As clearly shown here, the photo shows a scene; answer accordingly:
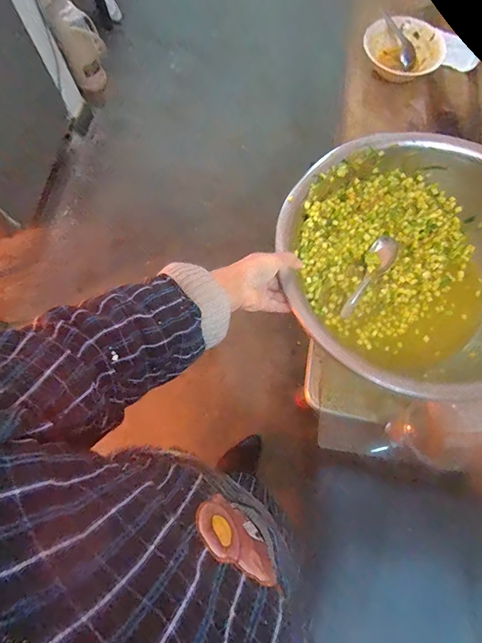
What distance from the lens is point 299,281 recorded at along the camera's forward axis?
1.952 feet

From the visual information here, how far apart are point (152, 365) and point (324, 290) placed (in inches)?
13.73

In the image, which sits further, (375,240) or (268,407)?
(268,407)

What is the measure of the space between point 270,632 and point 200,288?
0.930ft

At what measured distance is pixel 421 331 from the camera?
0.59m

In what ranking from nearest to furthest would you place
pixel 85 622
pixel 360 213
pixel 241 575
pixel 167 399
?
pixel 85 622
pixel 241 575
pixel 360 213
pixel 167 399

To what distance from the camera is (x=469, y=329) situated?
1.922 feet

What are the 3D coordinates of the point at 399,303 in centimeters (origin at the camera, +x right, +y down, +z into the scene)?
(26.6, -3.0, 59.3)

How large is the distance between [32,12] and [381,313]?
1.68 metres

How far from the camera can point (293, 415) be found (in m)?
1.26

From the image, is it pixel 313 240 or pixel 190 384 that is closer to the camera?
pixel 313 240

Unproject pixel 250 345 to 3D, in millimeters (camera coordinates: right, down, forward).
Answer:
(35, 92, 1357)

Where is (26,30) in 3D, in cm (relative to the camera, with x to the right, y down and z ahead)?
(-79.4, -107.8, 131.1)

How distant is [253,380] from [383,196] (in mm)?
851

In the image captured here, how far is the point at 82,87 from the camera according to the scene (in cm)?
183.7

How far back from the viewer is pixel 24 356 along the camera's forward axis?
0.805 feet

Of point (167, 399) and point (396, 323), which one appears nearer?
point (396, 323)

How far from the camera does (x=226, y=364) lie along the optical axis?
4.391ft

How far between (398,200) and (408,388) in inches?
13.57

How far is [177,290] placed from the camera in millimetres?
369

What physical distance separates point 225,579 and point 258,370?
1.13 meters

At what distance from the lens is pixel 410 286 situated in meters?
0.60

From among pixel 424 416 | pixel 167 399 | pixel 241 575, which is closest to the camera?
pixel 241 575
